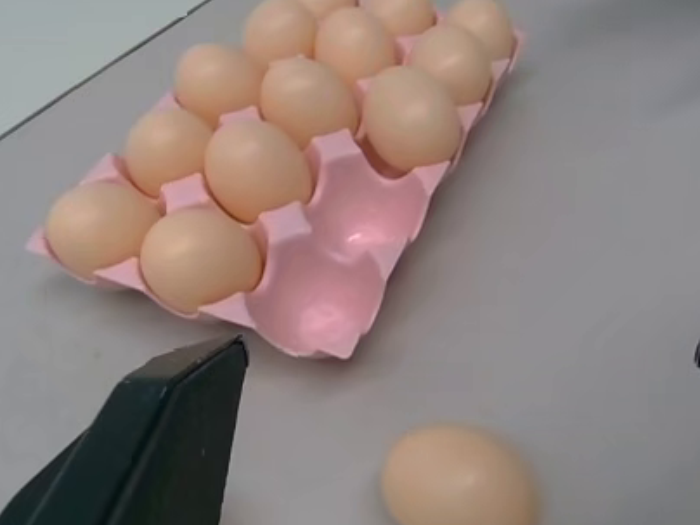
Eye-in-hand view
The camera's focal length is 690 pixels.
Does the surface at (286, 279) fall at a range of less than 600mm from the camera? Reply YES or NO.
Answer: YES
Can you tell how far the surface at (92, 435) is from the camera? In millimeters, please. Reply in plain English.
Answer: The surface at (92, 435) is at a depth of 71mm.
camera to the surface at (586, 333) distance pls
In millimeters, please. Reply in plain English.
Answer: Along the camera's viewing axis, the surface at (586, 333) is 254mm out.
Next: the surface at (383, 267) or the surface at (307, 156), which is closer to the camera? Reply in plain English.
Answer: Between the surface at (307, 156) and the surface at (383, 267), the nearer to the camera turns out to be the surface at (383, 267).
